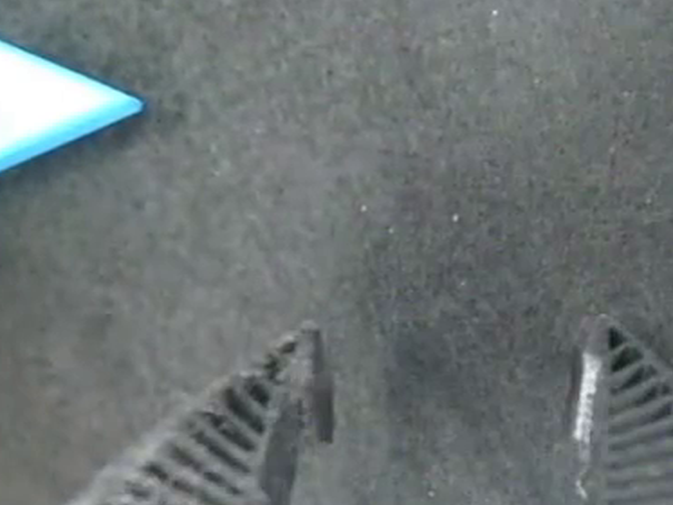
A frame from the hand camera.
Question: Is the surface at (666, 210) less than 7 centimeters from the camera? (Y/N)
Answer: N

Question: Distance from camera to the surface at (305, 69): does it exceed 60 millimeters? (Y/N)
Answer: Y

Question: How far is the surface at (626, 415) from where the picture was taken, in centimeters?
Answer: 10.2 centimeters

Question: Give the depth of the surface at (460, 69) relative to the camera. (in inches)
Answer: 5.1 inches

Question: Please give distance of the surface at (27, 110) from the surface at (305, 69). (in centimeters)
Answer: 4.4 centimeters

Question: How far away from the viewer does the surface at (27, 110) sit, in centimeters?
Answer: 13.2 centimeters

